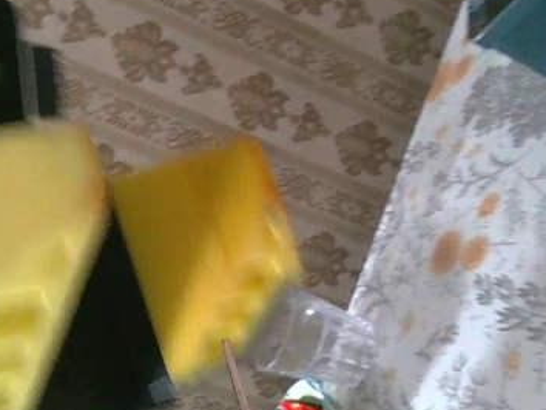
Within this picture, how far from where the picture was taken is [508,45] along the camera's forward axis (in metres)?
0.43

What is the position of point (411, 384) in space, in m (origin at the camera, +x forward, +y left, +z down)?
(0.469, -0.110, 0.142)

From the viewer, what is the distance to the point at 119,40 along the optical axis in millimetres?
652

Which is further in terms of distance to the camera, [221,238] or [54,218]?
[221,238]

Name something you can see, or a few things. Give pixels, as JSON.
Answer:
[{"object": "clear plastic cup", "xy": [332, 333]}, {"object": "thin key", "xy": [239, 387]}]

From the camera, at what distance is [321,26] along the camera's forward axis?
0.71m

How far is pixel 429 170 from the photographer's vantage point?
582 millimetres

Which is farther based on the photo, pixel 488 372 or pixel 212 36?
pixel 212 36

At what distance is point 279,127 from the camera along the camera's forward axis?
0.70 m

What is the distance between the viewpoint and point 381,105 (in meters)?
0.73

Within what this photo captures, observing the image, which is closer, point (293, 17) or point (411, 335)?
point (411, 335)

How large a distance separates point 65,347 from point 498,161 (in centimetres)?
40.6

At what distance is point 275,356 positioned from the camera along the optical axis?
20.46 inches

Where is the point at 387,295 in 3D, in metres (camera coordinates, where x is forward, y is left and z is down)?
(0.562, -0.108, 0.085)

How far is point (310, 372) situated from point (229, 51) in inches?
14.29

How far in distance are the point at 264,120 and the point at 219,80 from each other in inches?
2.62

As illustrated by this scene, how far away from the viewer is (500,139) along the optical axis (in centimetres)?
48.8

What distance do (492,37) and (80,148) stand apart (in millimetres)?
391
